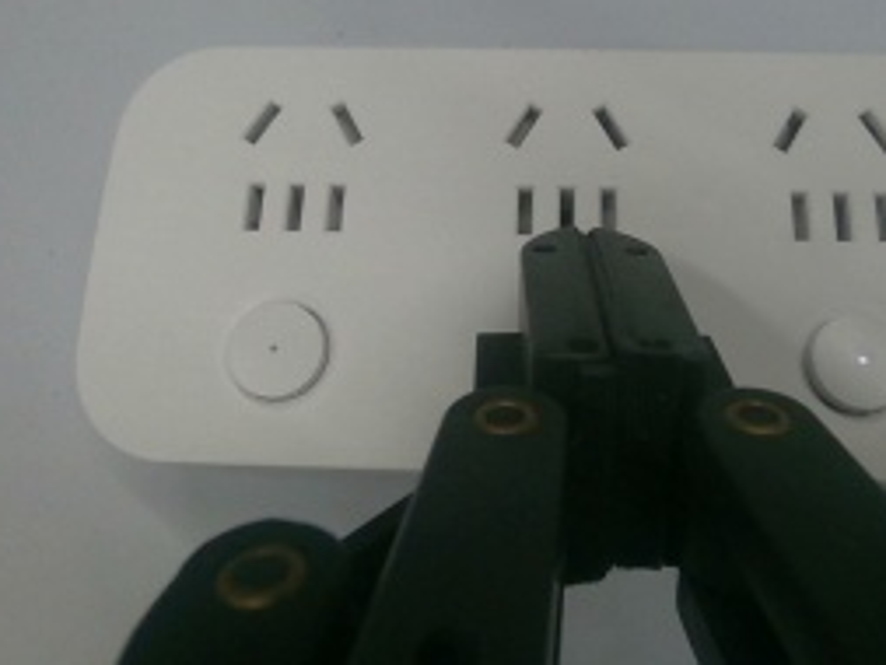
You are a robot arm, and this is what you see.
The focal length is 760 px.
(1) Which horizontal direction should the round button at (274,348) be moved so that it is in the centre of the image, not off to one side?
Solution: Right
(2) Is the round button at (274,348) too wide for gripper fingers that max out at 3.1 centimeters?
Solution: Nope
